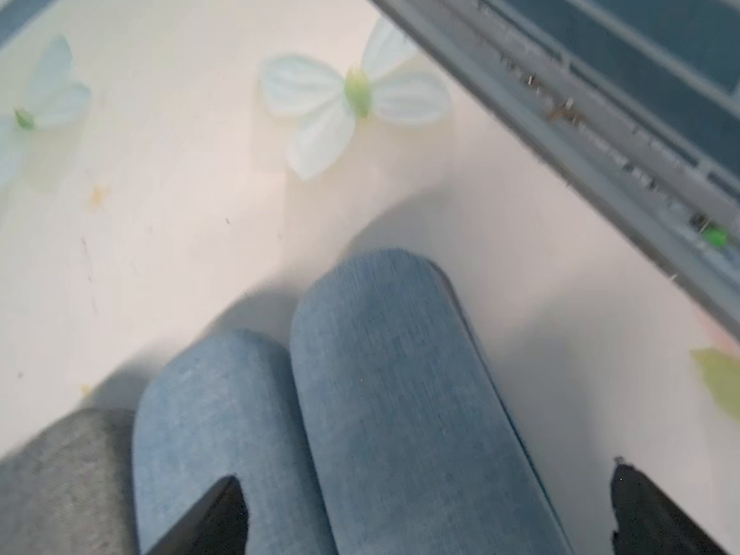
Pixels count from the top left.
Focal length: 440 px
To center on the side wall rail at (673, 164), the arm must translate right.
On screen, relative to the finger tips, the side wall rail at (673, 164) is higher.
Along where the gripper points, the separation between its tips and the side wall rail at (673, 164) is 0.158 meters.
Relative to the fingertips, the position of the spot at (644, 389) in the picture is higher.
